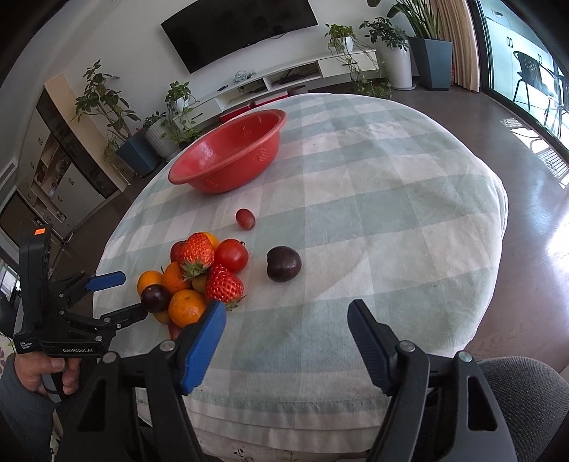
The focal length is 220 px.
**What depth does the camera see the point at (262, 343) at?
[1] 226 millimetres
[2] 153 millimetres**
[2] 153 millimetres

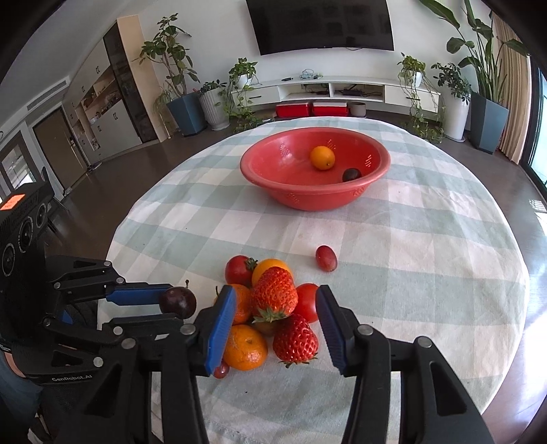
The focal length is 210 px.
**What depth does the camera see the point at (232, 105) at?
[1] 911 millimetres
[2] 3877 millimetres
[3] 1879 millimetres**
[3] 1879 millimetres

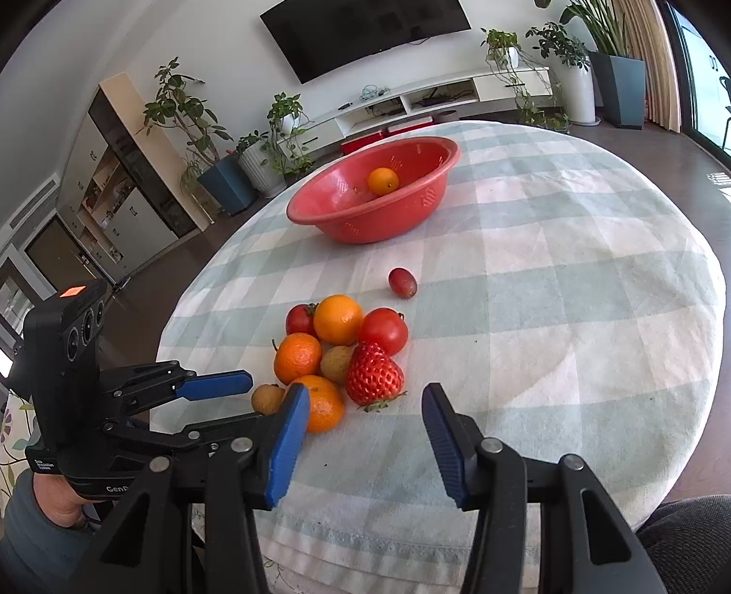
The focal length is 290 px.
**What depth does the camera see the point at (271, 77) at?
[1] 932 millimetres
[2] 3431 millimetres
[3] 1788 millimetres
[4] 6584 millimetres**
[3] 1788 millimetres

